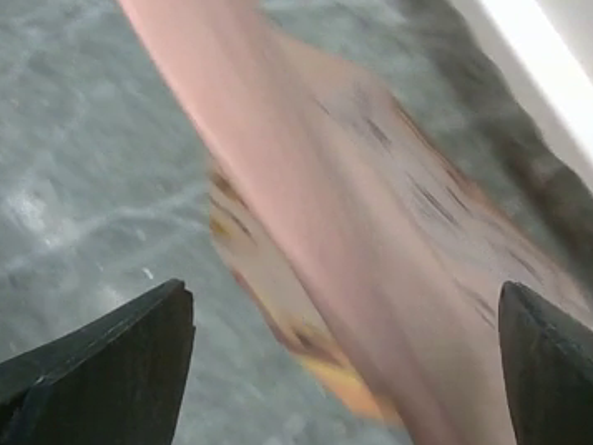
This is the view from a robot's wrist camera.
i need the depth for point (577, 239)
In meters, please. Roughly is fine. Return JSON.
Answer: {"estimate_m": 0.38}
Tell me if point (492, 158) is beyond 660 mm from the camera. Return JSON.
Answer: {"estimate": false}
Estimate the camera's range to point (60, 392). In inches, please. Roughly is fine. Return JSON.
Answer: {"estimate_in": 4}
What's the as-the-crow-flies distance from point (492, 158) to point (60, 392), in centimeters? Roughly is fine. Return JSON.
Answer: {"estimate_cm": 34}
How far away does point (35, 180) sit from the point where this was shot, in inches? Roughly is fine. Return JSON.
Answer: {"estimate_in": 16}
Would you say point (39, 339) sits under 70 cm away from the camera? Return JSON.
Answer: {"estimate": true}
